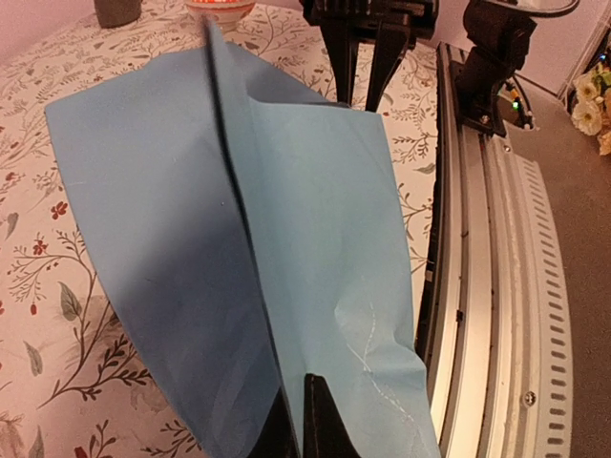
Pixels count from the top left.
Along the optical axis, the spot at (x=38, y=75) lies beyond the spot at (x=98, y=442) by 0.20 metres.
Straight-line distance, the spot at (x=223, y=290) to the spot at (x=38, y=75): 0.44 metres.
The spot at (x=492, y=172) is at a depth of 0.30 metres.
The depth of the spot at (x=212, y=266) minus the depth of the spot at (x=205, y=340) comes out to 0.03 metres.
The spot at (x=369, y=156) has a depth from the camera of 0.17 metres.
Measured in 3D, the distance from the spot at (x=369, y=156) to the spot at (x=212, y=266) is 0.12 metres.
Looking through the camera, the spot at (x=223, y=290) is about 0.19 metres away.
